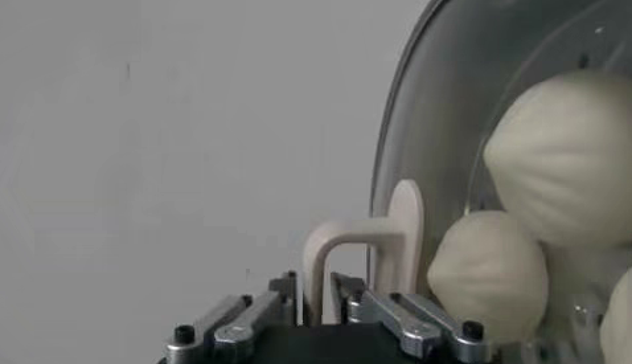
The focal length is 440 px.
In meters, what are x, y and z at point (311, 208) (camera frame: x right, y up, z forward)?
(-0.006, -0.030, 0.499)

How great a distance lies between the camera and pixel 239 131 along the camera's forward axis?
18.93 inches

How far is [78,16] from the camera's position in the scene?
45.3cm

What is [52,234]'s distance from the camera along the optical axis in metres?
0.480

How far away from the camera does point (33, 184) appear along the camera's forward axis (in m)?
0.473

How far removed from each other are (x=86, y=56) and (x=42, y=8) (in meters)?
0.068

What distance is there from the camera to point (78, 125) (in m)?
0.468

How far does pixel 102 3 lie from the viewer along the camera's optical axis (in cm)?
45.1

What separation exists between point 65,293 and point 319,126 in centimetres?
35.2

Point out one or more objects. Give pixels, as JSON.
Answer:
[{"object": "pale loop handle", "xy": [366, 252]}]

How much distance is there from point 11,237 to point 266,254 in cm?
29.5

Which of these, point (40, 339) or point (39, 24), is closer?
point (39, 24)

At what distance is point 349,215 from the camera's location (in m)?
0.504

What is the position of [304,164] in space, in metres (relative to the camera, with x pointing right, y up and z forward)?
(-0.013, 0.019, 0.492)

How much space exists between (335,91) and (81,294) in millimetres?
374

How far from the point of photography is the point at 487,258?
0.237 meters
